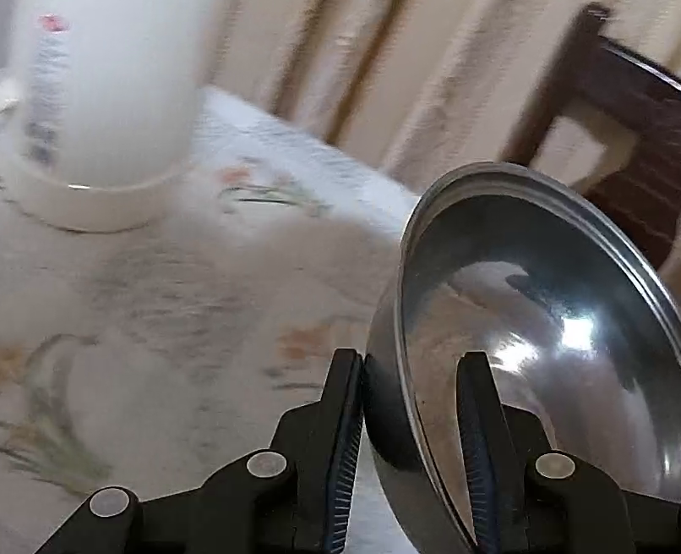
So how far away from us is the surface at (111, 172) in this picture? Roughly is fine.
Roughly 0.23 meters from the viewpoint.
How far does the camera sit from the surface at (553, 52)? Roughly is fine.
0.57 meters from the camera.
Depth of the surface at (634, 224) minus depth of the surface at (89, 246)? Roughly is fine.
Approximately 0.37 meters.
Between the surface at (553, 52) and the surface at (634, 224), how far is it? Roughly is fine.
0.26 meters or so.
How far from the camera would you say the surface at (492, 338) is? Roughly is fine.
Around 0.17 meters.
